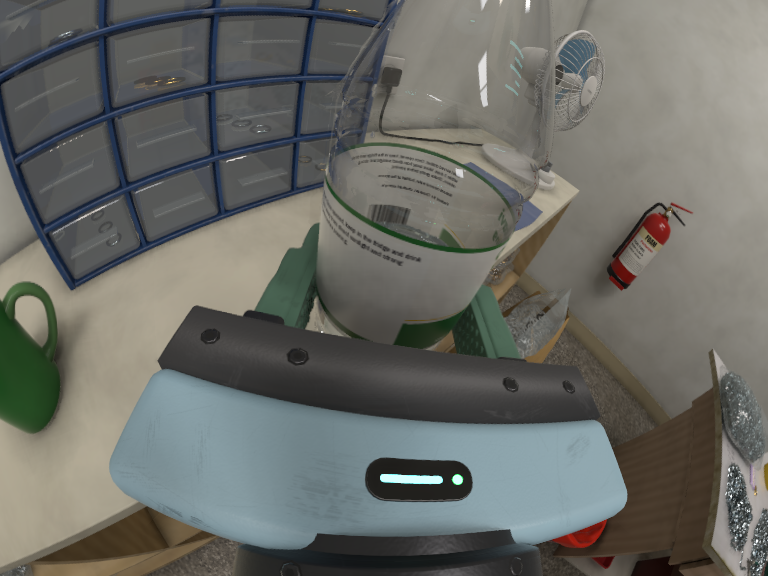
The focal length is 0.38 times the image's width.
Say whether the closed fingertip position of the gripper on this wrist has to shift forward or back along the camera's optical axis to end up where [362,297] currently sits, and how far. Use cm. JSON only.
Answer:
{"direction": "back", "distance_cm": 6.5}

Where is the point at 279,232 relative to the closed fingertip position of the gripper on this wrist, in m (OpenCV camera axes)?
(-0.115, -0.041, 0.145)

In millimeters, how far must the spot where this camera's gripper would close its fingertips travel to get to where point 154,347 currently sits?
199

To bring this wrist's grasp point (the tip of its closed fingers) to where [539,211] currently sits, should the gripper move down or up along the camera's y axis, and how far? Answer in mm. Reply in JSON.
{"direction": "up", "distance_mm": 128}

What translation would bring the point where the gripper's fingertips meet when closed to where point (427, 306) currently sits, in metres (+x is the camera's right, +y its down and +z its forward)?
(0.010, 0.023, -0.067)

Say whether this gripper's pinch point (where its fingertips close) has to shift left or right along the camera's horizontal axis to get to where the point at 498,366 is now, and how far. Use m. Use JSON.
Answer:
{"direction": "right", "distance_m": 0.026}

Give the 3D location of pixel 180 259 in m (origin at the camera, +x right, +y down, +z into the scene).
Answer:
(-0.202, -0.028, 0.242)

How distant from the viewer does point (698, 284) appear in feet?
2.735

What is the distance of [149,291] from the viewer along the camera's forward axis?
0.210 meters

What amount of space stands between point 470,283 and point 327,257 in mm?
44

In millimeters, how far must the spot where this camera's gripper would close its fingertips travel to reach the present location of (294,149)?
235

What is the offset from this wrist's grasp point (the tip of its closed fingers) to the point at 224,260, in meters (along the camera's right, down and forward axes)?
(-0.157, -0.009, 0.103)

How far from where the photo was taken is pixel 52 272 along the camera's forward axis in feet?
0.590

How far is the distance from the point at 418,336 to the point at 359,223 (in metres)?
0.045

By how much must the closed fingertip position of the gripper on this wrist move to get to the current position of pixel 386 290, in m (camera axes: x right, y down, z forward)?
(-0.002, 0.019, -0.071)

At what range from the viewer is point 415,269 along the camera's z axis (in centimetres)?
7.3

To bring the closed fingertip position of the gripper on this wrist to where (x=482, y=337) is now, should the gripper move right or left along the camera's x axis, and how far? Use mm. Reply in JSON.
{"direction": "right", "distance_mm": 32}

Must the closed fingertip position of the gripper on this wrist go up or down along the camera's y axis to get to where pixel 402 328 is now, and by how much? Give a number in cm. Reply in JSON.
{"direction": "down", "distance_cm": 3.1}

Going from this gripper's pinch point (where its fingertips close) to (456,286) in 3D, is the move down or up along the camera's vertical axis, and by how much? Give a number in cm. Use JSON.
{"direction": "down", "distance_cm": 1.8}

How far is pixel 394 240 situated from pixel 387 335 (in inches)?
1.50
